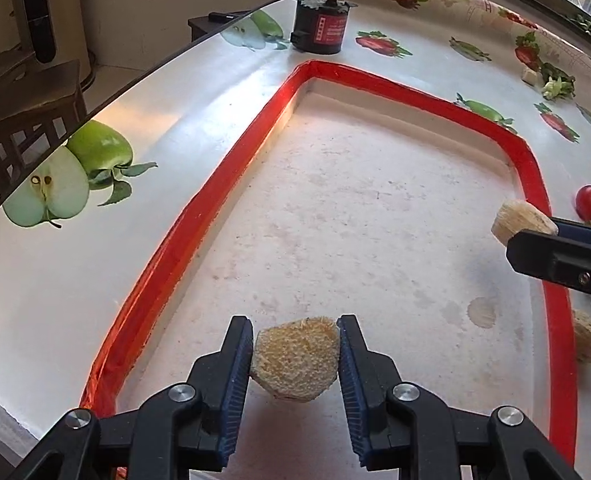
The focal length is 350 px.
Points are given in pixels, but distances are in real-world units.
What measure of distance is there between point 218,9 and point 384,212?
156.6 cm

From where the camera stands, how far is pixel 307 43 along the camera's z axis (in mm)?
338

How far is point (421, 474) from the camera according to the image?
54 mm

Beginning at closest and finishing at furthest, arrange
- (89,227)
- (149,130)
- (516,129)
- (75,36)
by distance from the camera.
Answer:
(89,227) → (149,130) → (516,129) → (75,36)

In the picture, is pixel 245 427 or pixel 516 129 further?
pixel 516 129

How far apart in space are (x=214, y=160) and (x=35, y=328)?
147mm

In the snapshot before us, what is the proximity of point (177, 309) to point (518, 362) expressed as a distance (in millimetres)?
182

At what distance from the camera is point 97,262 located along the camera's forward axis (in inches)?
6.35

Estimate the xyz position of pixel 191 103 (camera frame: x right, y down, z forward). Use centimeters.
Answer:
(-8.0, -10.6, 25.0)

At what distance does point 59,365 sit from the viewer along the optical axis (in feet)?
0.413

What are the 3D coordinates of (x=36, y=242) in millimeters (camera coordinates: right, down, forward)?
(-141, 2, 154)

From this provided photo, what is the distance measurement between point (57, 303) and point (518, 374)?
243mm

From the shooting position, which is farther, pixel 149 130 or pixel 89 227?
pixel 149 130

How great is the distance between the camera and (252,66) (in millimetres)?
304

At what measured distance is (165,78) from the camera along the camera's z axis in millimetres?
243

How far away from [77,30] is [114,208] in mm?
1887

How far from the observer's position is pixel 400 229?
0.203m

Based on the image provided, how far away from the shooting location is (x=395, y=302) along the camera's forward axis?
17.2cm

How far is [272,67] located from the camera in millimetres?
310

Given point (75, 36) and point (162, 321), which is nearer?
point (162, 321)

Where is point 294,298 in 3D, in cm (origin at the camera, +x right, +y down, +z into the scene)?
(0.0, 2.8, 16.7)

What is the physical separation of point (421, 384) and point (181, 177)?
17.7cm

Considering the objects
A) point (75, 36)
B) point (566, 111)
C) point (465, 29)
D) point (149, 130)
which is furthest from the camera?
point (75, 36)
